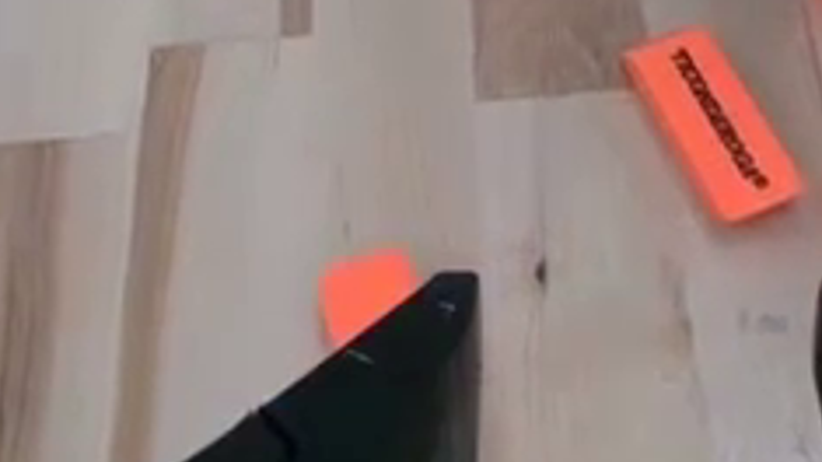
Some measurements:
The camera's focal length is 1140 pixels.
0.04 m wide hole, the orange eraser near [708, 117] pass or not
yes
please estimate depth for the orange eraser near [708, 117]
Depth: 27.8 cm.
